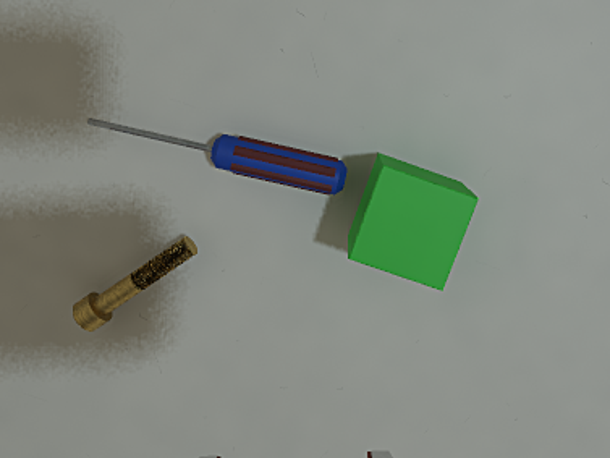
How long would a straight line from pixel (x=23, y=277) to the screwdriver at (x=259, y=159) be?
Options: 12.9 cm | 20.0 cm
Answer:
12.9 cm
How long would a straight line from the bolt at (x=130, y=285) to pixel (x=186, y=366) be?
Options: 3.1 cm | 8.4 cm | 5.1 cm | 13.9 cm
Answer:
5.1 cm
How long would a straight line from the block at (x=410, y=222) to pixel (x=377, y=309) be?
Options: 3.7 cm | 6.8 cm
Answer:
6.8 cm
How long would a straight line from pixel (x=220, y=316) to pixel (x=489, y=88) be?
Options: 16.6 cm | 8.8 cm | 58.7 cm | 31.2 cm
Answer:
16.6 cm
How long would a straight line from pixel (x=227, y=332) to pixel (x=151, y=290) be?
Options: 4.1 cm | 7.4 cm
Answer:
4.1 cm
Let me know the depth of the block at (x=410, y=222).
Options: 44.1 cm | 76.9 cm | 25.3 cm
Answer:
25.3 cm
